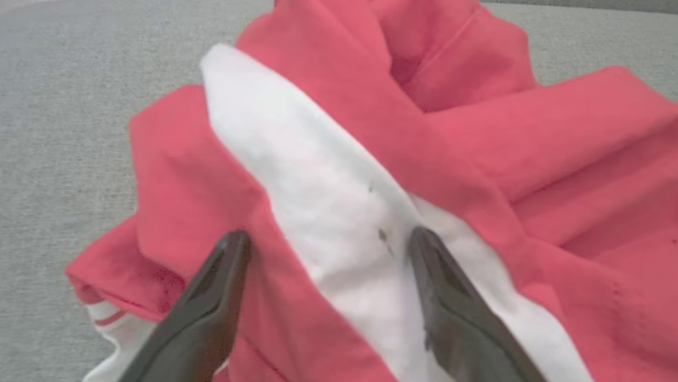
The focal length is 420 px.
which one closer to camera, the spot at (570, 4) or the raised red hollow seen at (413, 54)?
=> the raised red hollow seen at (413, 54)
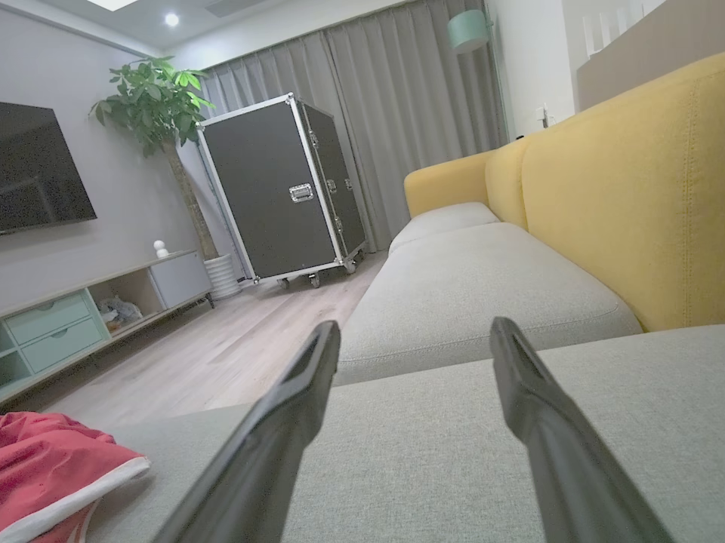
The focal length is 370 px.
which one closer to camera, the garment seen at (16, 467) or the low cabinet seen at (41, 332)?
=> the garment
